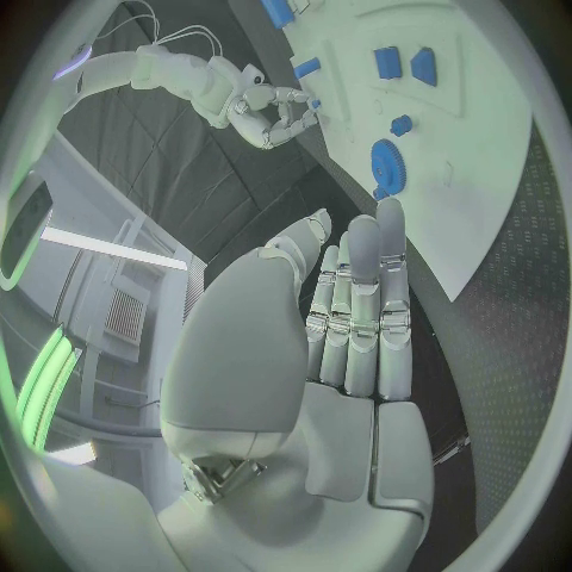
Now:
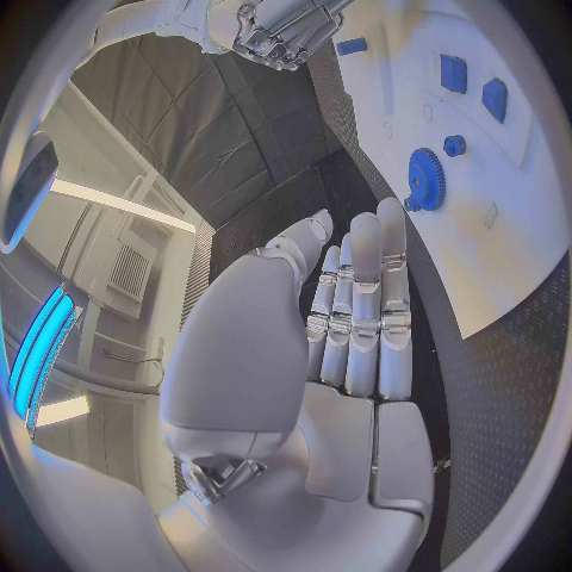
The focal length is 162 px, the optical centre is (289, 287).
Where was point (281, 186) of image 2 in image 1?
[266, 211]
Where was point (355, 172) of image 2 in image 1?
[333, 184]
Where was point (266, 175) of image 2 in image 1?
[250, 203]
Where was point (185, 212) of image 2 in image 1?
[175, 251]
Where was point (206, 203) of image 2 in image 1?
[195, 238]
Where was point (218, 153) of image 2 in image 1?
[202, 188]
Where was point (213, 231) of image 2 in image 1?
[205, 265]
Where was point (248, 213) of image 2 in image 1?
[236, 243]
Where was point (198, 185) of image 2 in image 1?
[186, 222]
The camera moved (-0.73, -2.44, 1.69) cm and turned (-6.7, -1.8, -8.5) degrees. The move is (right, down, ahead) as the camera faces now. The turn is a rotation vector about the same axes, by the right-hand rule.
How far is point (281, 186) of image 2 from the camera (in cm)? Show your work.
Match in image 1: (266, 211)
Lens distortion: too large to triangulate
Depth ≈ 118.7 cm
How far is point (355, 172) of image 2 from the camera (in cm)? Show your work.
Match in image 1: (333, 184)
Lens distortion: too large to triangulate
Depth ≈ 85.0 cm
